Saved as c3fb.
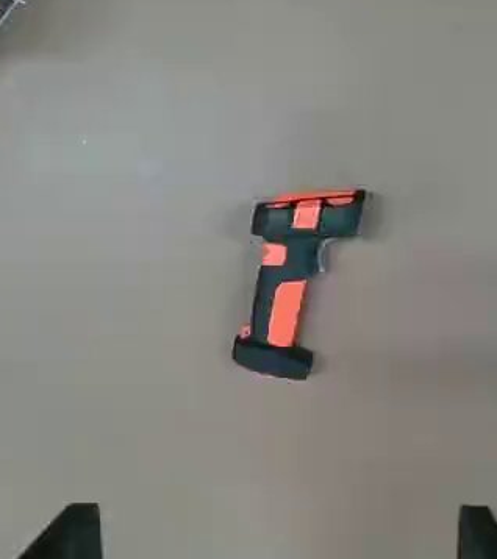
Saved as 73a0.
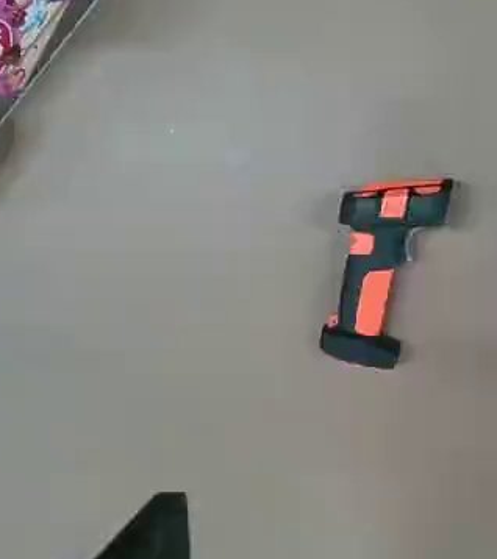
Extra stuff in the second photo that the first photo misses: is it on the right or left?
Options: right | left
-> left
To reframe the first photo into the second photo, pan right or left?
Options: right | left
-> left
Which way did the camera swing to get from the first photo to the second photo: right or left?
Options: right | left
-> left
